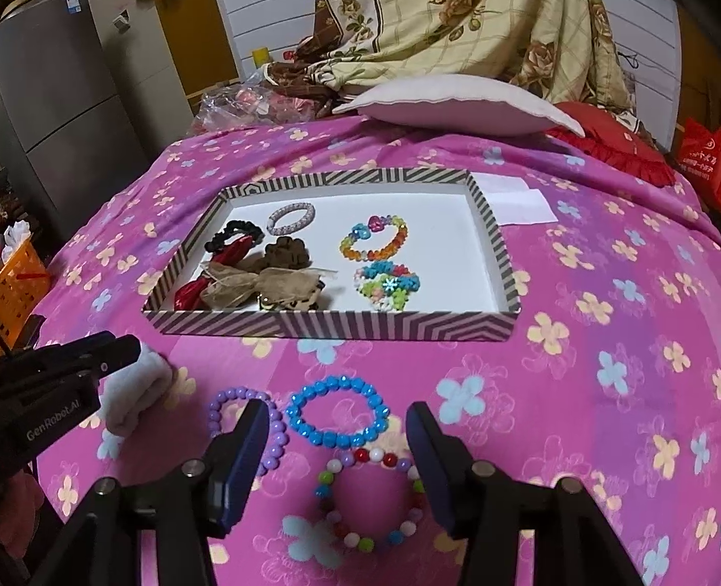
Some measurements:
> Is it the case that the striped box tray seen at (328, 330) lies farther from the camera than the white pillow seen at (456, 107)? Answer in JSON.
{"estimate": false}
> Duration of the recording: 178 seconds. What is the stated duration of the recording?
The stated duration of the recording is 178 seconds.
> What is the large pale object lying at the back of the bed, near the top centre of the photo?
It is a white pillow.
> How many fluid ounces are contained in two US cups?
Two US cups contain 16 US fluid ounces.
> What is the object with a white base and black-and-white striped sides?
A shallow tray.
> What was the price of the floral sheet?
Cannot be determined from the photo.
